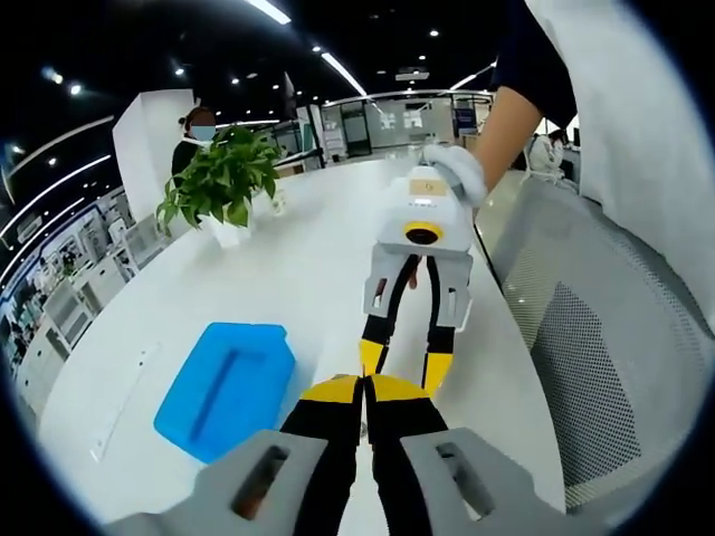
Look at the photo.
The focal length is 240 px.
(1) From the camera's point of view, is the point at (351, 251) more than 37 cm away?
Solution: Yes
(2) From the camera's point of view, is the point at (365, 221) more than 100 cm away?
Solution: No
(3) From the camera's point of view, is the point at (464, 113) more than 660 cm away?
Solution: No
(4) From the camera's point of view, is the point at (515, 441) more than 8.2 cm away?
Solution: Yes
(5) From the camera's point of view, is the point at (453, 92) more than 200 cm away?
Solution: Yes
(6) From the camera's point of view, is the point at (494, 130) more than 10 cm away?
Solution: Yes
